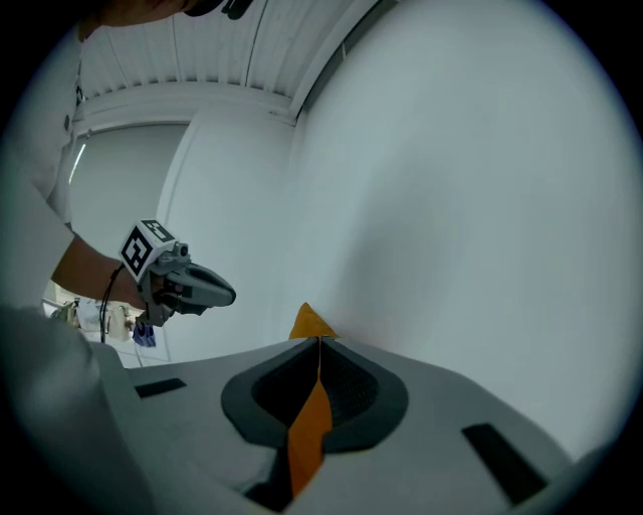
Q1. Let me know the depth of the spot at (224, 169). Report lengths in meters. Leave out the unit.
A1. 1.090

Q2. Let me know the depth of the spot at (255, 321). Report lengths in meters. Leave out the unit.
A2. 1.182

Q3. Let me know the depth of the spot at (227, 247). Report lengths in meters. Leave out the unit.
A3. 1.111

